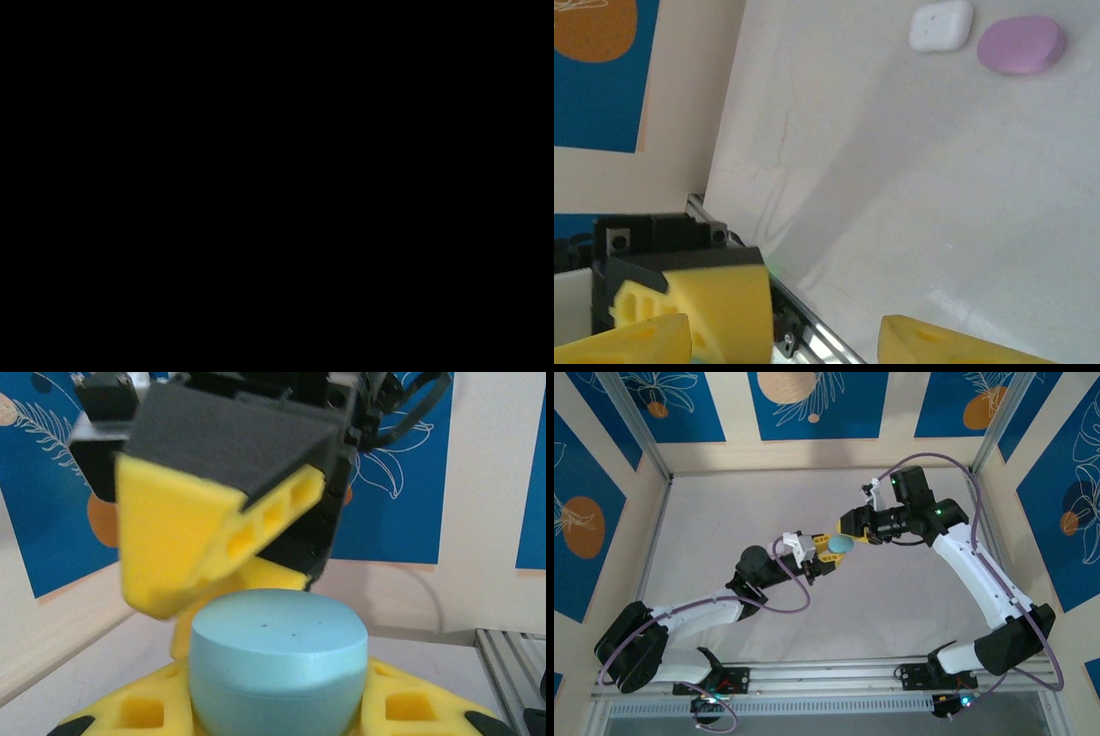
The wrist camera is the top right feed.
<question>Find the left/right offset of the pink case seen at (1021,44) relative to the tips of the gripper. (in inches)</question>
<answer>Right 7.3 inches</answer>
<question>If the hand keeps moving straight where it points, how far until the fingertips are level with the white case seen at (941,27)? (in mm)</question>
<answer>324 millimetres</answer>
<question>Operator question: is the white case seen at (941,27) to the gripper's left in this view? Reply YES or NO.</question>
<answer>NO</answer>
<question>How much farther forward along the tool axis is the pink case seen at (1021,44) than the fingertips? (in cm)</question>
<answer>25.4 centimetres</answer>
